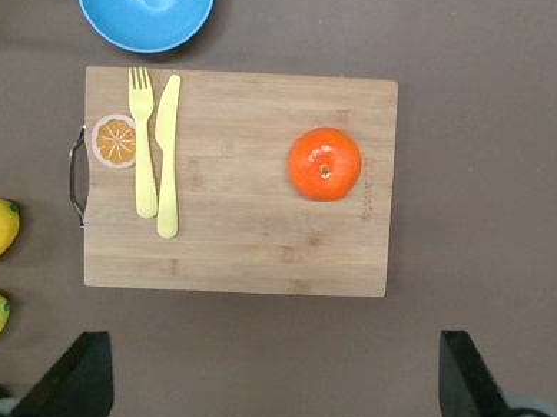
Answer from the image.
Can I get the width of the orange @ 325,156 in millimeters? Approximately 72 millimetres
Camera distance of the orange @ 325,156 in millimeters? Approximately 539 millimetres
Depth reading at the wooden cutting board @ 252,235 in millimeters? Approximately 601 millimetres
